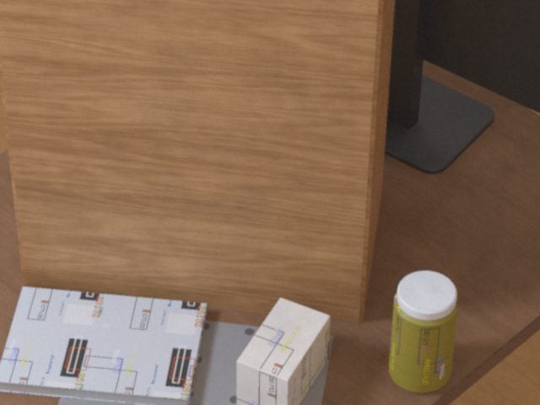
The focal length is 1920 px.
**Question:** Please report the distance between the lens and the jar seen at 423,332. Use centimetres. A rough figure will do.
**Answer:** I'd estimate 229 cm.

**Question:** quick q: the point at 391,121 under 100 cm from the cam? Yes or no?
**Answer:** No

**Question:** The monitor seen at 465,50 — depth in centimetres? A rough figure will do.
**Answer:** That's 259 cm.

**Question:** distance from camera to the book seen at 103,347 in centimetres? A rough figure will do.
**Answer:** Roughly 239 cm.

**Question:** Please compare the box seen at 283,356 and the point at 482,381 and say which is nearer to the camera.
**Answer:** That would be the box seen at 283,356.

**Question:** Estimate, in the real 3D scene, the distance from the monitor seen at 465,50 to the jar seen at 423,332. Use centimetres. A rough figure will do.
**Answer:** Close to 48 cm.

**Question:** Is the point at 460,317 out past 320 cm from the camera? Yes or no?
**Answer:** No

